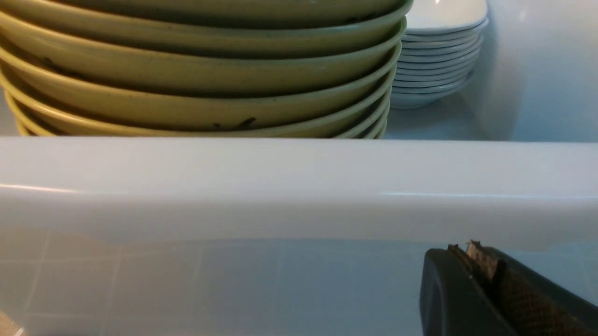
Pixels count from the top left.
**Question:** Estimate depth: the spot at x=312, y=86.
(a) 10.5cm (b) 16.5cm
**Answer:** (b)

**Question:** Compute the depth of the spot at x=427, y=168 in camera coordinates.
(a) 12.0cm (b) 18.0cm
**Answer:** (a)

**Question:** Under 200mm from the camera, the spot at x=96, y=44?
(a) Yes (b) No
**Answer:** (a)

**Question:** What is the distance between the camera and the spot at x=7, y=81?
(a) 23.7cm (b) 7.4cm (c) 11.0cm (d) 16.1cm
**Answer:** (d)

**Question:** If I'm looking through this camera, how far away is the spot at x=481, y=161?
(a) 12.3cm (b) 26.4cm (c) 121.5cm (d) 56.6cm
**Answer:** (a)

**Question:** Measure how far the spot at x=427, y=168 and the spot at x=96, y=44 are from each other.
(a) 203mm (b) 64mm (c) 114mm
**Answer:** (c)

